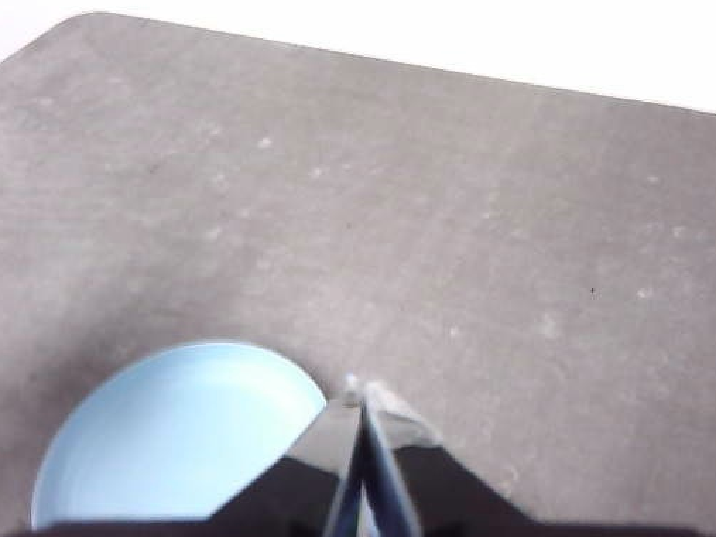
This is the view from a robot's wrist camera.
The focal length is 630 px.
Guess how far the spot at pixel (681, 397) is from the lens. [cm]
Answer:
44.8 cm
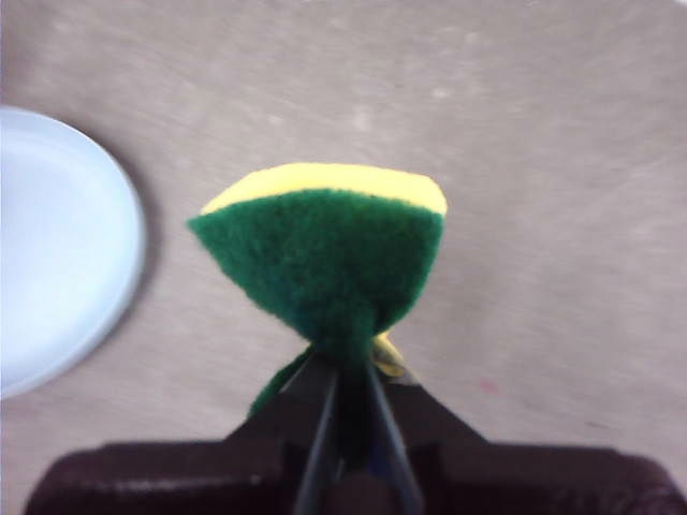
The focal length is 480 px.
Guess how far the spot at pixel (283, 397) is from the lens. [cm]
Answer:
9.5 cm
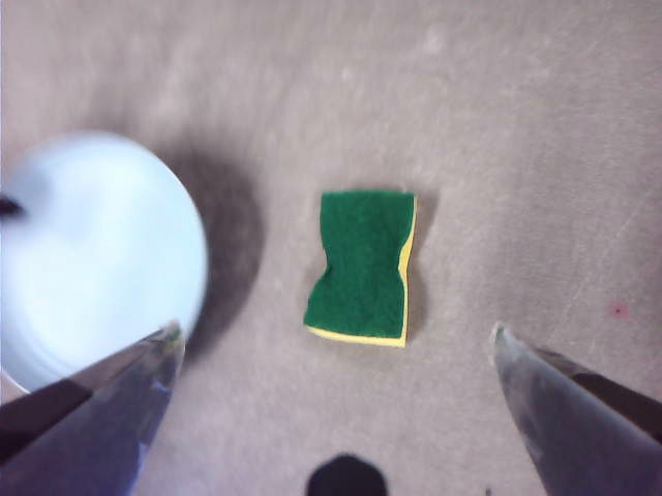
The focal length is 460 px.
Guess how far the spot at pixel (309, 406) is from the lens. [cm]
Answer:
31.8 cm
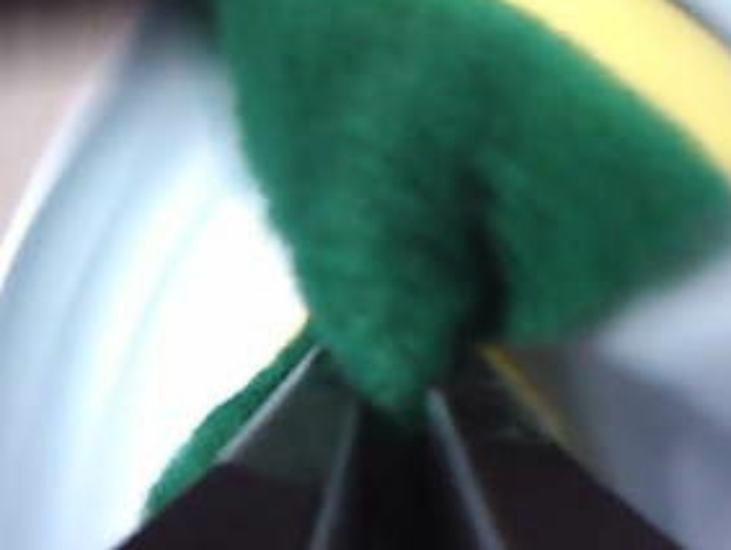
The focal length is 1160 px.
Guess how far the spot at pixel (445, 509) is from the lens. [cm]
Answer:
10.0 cm
